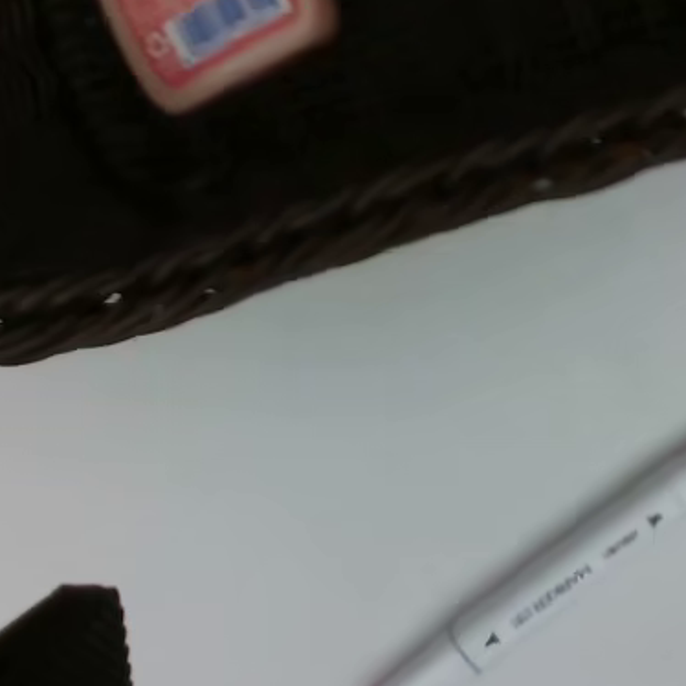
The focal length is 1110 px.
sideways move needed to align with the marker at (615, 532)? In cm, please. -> Right 4.0cm
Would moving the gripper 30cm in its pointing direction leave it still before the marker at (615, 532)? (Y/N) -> N
